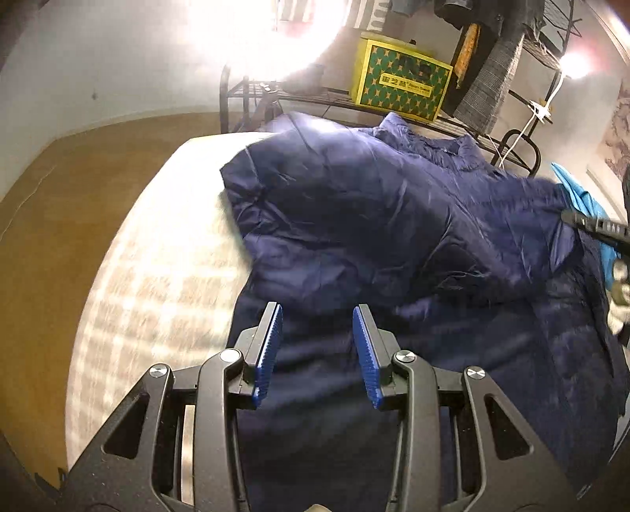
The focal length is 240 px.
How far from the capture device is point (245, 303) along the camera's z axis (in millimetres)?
172

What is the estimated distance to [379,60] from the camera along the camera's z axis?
0.622m

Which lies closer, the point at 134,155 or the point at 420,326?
the point at 420,326

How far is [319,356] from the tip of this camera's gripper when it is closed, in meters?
0.037

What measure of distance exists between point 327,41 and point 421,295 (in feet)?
1.689

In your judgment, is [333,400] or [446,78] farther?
[446,78]

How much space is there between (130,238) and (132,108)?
1547 mm

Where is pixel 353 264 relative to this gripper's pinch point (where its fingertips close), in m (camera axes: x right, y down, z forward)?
(0.030, -0.024, 0.058)

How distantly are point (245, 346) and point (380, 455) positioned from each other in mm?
112

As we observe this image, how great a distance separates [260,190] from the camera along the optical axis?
236mm

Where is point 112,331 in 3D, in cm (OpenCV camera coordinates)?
(-18.1, 7.2, 15.2)

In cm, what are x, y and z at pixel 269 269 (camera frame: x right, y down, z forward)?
(-3.5, 1.4, 18.5)

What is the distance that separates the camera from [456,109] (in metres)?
0.686

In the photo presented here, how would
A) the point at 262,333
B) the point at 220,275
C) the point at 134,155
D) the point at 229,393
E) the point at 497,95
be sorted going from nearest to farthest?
1. the point at 229,393
2. the point at 262,333
3. the point at 220,275
4. the point at 497,95
5. the point at 134,155

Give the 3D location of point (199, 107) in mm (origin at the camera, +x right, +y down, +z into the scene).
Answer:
(-667, -824, 1107)

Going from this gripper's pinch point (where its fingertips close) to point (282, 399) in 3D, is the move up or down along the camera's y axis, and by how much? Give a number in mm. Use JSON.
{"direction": "down", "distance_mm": 52}

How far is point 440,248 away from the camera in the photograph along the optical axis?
194 mm

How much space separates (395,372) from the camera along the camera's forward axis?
0.072 meters

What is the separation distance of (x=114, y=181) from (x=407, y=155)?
1.020 metres

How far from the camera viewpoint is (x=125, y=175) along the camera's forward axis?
725 millimetres

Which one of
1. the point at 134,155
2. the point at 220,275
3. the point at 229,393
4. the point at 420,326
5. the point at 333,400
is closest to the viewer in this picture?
the point at 229,393

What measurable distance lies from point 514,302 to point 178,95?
5.282 ft

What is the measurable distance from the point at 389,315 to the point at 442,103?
98.4cm

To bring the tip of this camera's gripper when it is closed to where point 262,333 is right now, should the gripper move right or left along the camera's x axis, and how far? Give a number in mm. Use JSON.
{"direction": "left", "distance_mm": 22}

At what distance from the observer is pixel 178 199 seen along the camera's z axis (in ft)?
0.859

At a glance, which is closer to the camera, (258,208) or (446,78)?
(258,208)

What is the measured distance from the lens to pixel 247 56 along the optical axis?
1.066 ft
